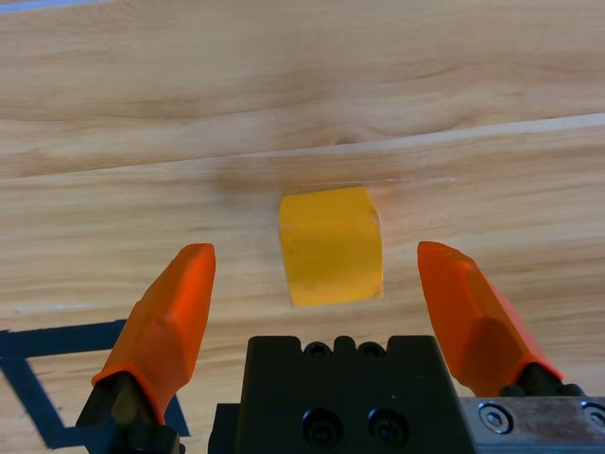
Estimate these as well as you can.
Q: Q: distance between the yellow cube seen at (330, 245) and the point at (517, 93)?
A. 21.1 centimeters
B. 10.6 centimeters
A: B
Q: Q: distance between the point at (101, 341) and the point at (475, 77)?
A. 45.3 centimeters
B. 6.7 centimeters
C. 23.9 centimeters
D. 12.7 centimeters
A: C
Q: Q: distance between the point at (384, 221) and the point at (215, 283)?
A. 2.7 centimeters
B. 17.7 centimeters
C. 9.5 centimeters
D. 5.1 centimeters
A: C
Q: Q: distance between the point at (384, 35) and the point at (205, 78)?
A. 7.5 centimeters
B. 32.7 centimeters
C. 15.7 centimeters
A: A
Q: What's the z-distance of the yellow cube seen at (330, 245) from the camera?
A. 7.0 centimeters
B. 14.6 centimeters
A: B
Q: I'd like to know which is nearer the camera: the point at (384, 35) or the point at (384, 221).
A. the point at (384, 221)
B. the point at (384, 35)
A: B
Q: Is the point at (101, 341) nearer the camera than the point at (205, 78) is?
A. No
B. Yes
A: A
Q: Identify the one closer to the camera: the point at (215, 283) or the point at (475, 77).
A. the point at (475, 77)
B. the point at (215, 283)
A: A
